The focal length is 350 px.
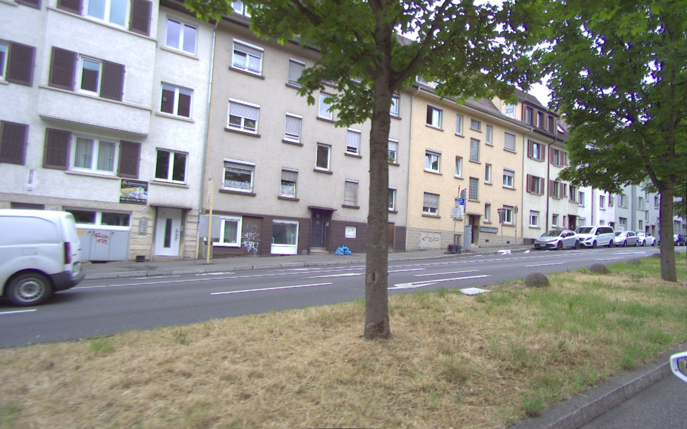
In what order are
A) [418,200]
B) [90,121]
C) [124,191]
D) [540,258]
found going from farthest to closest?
[418,200] → [540,258] → [124,191] → [90,121]

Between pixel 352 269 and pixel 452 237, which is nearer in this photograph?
pixel 352 269

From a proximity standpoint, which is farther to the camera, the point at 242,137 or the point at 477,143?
the point at 477,143

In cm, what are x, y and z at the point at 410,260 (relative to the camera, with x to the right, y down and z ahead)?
(294, 191, 1612)

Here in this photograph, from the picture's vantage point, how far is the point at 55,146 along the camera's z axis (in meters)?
13.8

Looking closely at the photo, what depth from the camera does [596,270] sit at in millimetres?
10296

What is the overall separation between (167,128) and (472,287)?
14.8 meters

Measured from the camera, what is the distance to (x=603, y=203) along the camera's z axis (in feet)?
132

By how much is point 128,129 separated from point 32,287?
10.2 metres

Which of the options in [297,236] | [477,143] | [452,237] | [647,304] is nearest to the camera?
[647,304]

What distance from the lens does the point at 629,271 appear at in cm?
984

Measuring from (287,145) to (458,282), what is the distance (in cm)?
1353

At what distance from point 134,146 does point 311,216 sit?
9200mm

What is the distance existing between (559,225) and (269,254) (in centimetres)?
2894

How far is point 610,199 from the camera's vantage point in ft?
138

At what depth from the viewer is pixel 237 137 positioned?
1763cm

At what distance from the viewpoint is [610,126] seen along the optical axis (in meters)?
9.26

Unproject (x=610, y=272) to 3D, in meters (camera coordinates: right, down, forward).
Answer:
(7.44, 1.51, 9.92)

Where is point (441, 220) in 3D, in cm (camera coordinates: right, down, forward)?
(681, 26, 2522)

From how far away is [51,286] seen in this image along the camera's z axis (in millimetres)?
6689

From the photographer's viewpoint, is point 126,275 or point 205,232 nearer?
point 126,275

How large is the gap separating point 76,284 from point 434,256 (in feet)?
50.2

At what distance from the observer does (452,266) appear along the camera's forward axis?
1257 centimetres
